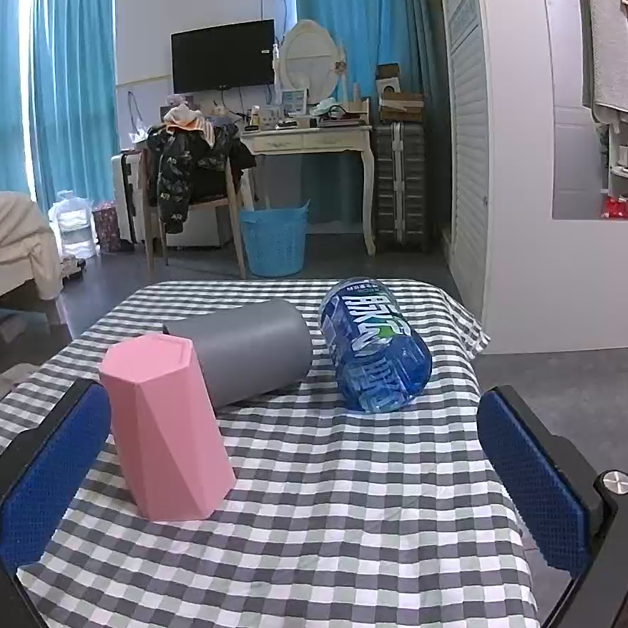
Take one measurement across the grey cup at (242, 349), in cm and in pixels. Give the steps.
Actual span ~ 7.0 cm
Opposite edges: (229, 308), (258, 397)
Span in pixels = sqrt((258 - 229)**2 + (397 - 308)**2) = 94 px
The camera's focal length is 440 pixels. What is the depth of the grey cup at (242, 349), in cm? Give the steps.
Distance = focal length * actual span / span in pixels = 440 * 7.0 / 94 = 32.8 cm
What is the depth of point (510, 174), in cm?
112.6
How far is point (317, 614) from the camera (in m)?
0.149
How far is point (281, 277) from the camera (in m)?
2.185
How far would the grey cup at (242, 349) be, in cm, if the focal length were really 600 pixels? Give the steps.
Distance = focal length * actual span / span in pixels = 600 * 7.0 / 94 = 44.7 cm
